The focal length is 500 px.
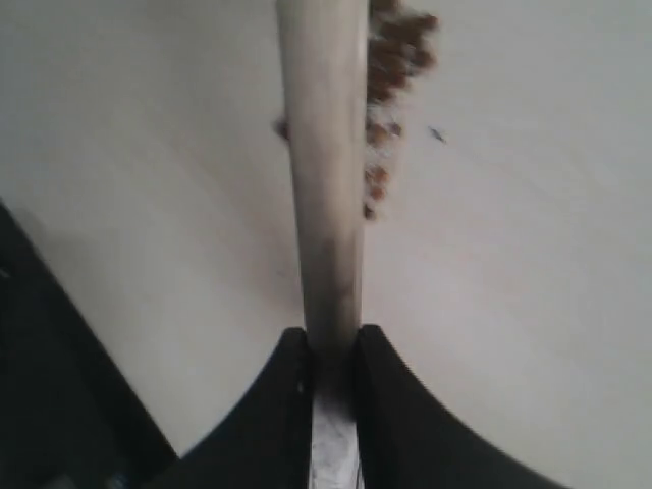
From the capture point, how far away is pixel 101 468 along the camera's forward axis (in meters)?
0.481

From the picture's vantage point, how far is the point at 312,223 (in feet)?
0.275

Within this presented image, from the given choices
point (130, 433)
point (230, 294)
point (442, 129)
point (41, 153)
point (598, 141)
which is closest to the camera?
point (598, 141)

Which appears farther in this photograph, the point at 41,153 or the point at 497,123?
the point at 41,153

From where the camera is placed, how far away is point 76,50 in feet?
1.556

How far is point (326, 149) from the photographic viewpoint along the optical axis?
7.5 cm

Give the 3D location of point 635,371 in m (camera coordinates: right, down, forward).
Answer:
(0.142, 0.067, 0.232)

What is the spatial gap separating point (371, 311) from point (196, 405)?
0.606 feet

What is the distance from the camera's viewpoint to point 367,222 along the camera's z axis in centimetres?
30.9

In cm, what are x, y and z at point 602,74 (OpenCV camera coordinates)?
(13.0, -7.0, 23.7)

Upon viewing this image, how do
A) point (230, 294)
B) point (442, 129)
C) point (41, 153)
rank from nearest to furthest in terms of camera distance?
point (442, 129), point (230, 294), point (41, 153)

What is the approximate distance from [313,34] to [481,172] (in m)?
0.220

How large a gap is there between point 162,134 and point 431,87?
0.233 meters

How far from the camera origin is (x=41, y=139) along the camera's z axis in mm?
521

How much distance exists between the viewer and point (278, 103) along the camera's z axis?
0.343 metres

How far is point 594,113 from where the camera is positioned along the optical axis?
239mm

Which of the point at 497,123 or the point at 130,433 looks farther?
the point at 130,433

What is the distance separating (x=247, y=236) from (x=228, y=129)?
80 mm

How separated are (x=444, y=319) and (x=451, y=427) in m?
0.214

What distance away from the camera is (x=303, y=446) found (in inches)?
3.69

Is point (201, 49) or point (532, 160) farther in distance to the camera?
point (201, 49)

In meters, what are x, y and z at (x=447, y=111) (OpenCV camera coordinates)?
(0.068, -0.062, 0.278)

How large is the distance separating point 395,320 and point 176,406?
0.221 metres
